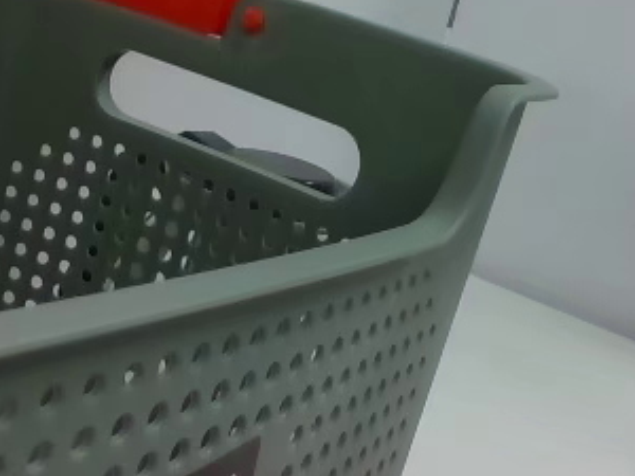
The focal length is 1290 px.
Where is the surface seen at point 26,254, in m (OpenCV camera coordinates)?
(-0.113, 0.006, 0.506)

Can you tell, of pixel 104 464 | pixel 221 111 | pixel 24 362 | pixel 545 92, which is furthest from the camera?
pixel 221 111

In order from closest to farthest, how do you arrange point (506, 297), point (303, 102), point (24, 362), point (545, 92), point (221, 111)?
point (24, 362), point (545, 92), point (303, 102), point (221, 111), point (506, 297)

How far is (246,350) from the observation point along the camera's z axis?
0.26 metres

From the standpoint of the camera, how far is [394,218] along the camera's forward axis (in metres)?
0.42

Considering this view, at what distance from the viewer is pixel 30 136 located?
0.50 m

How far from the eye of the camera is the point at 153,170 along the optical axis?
480 millimetres

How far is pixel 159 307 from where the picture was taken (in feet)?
0.73

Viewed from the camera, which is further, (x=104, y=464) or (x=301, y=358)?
(x=301, y=358)

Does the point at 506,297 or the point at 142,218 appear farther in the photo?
the point at 506,297

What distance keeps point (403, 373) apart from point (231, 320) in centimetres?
11.8

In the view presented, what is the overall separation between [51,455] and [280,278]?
57mm

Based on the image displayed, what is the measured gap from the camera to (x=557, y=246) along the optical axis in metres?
0.89

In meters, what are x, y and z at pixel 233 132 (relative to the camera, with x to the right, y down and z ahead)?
(-0.047, -0.060, 0.722)

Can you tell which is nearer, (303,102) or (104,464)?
(104,464)

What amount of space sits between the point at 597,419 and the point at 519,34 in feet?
1.00

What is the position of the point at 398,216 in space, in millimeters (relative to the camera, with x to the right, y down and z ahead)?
(27, -7, 423)

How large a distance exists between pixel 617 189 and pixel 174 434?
661 mm

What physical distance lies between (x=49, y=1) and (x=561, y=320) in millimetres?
473

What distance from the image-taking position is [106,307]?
217 mm

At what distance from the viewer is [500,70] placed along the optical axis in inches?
15.64

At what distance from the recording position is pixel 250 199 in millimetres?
458

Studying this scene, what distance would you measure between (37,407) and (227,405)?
6.1 centimetres
